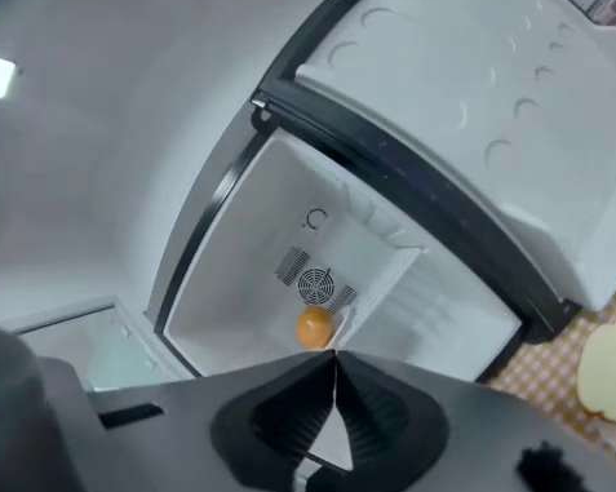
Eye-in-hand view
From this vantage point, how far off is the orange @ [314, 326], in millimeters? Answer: 303 mm
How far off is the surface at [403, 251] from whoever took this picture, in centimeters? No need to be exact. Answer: 30 cm
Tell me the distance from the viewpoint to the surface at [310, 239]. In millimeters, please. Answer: 437 mm
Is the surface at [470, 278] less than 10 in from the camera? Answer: yes
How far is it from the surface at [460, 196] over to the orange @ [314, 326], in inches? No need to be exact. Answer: 11 in
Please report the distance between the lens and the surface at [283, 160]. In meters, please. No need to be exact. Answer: 0.26 m
